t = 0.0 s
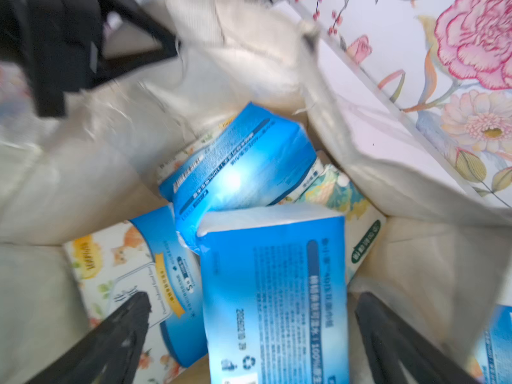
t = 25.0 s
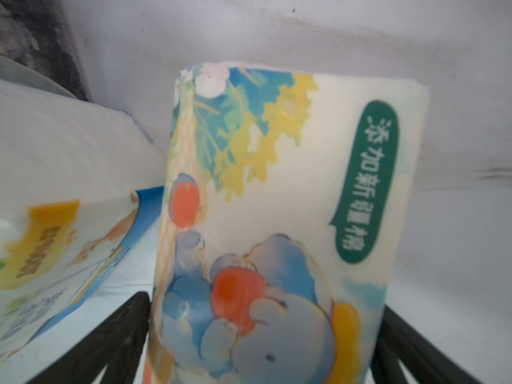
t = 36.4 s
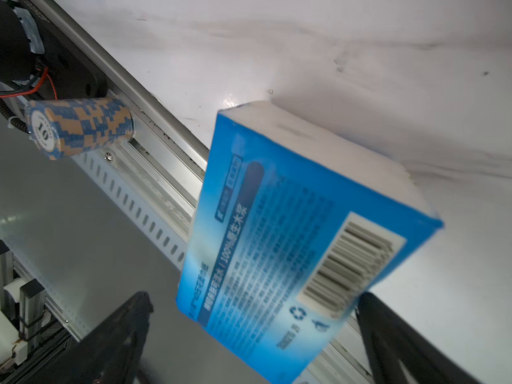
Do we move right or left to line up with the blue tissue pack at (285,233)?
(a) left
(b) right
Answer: b
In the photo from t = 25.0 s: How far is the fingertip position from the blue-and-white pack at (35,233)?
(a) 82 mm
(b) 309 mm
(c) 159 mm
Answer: a
